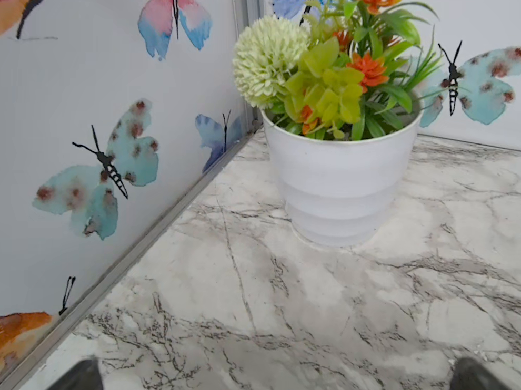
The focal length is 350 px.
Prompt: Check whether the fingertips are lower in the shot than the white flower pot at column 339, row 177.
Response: yep

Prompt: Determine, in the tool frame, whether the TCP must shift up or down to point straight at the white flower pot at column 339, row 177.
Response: down

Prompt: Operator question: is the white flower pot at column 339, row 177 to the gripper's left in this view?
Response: nope

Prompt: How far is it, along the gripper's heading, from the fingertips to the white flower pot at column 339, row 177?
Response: 0.164 m

